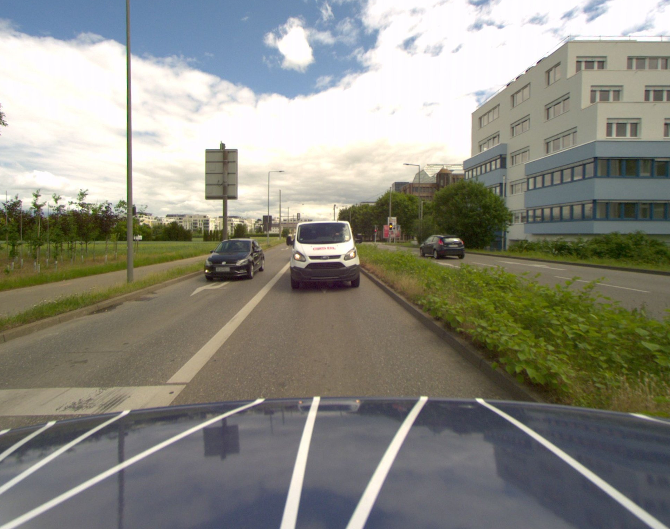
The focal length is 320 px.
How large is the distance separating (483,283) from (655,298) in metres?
4.82

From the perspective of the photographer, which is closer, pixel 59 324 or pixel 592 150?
pixel 59 324

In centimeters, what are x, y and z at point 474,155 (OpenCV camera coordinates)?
(2149, -1710, 4983)

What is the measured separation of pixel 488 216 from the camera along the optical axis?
2435 centimetres

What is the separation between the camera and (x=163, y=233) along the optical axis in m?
75.9

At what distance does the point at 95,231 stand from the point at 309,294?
25.2 meters

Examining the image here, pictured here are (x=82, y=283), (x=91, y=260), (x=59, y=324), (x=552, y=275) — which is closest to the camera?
(x=59, y=324)

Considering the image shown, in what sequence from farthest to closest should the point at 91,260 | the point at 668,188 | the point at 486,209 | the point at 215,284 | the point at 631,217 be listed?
the point at 631,217 > the point at 668,188 > the point at 91,260 > the point at 486,209 > the point at 215,284

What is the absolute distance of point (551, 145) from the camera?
36.5 meters

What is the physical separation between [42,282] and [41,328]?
11103 mm

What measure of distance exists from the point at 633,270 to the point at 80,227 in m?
33.8

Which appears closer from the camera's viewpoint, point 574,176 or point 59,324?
point 59,324

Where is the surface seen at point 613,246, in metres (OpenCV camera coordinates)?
(17.14, -1.18, 20.75)

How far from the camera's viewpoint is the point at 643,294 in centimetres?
867

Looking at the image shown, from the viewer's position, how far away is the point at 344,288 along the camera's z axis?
9.93 m

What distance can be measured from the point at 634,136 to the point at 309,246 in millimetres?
36272

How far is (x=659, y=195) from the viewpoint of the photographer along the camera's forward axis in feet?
93.6

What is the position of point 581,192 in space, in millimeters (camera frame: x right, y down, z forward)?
(22077, -6626, 29556)

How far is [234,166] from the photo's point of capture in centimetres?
2094

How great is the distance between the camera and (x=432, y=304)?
19.7ft

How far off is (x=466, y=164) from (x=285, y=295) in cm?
4994

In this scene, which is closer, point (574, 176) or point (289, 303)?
point (289, 303)

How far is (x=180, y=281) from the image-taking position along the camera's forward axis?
1070 cm
